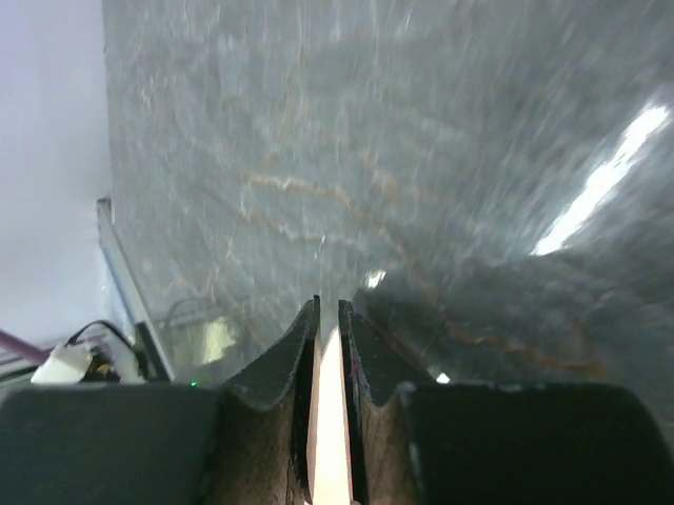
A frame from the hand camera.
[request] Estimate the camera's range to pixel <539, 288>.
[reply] 9.9 cm.
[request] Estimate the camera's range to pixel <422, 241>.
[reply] 12.6 cm.
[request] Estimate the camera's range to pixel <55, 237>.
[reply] 57.9 cm.
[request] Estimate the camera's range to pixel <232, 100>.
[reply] 20.6 cm.
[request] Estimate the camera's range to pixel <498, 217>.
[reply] 10.4 cm.
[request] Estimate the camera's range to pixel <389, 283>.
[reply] 14.1 cm.
